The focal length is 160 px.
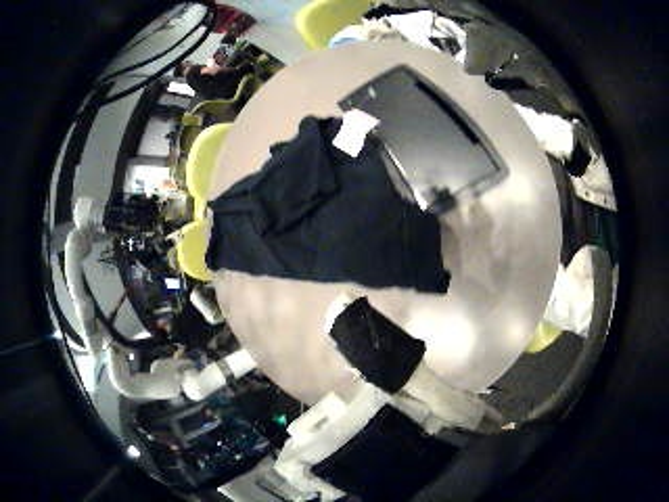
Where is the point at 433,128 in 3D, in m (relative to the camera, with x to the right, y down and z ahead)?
(0.124, -0.140, 0.136)

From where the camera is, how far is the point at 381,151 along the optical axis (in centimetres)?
17.4

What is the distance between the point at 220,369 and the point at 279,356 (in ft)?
1.06

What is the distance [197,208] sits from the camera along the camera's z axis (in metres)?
1.51

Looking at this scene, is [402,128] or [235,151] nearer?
[402,128]

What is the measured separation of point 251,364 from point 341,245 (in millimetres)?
639

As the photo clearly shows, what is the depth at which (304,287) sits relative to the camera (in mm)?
264

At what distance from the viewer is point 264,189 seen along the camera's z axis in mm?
248

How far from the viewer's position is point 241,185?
302 mm

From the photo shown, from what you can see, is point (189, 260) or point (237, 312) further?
point (189, 260)

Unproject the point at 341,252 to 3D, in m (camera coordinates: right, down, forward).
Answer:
(0.015, 0.006, 0.199)

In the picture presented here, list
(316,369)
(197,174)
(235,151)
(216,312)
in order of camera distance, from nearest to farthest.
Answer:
(316,369), (235,151), (197,174), (216,312)

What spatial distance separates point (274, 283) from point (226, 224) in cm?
22.4

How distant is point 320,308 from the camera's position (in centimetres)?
24.9

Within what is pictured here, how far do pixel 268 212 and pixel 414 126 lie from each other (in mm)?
247

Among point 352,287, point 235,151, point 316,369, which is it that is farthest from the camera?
point 235,151

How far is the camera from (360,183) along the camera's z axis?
0.593ft

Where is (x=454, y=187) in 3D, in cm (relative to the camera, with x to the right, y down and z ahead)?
(13.4, -6.4, 13.4)

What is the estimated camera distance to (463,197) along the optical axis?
0.13 m

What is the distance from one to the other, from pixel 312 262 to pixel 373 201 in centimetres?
12.0

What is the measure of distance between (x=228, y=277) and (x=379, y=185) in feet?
1.59

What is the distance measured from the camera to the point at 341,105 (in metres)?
0.19
